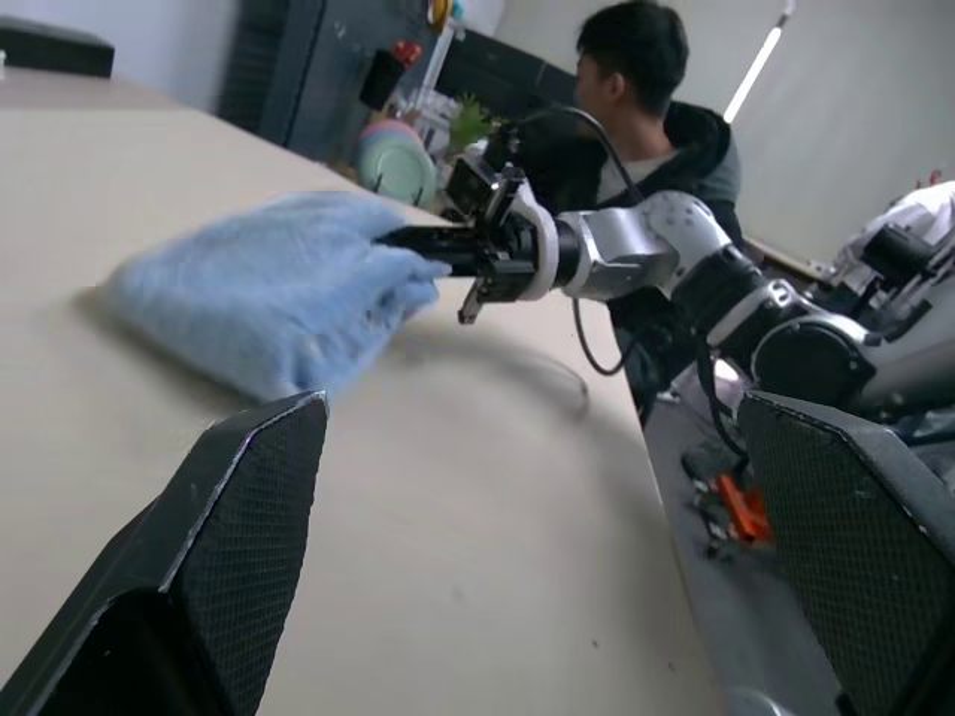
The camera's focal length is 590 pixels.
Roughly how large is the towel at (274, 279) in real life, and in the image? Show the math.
Real size: about 11.6 cm
Edge pixels: (217, 223), (364, 369)
Size in pixels = sqrt((364 - 217)^2 + (369 - 223)^2) = 207 px
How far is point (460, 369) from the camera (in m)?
0.41
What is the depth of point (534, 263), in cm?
38.8
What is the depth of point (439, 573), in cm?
23.5
